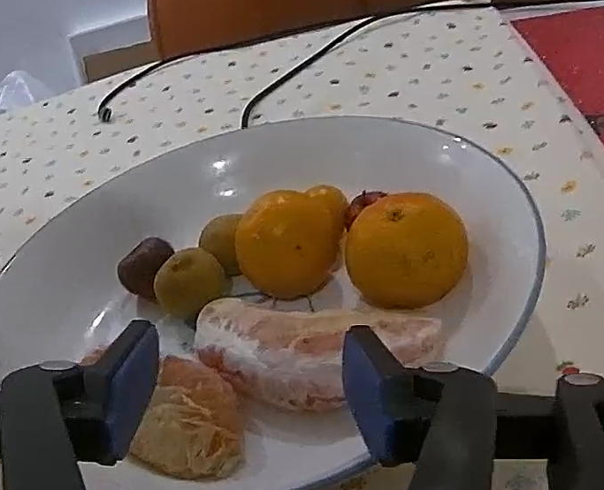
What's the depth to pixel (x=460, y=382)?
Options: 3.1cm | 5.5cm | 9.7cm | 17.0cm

9.7cm

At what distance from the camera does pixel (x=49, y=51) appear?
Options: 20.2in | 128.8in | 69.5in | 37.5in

69.5in

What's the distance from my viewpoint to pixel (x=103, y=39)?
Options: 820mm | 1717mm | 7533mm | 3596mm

1717mm

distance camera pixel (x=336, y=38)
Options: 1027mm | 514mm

514mm

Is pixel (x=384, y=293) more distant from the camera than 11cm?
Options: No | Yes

Yes

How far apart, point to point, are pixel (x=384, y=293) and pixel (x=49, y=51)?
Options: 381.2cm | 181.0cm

181.0cm

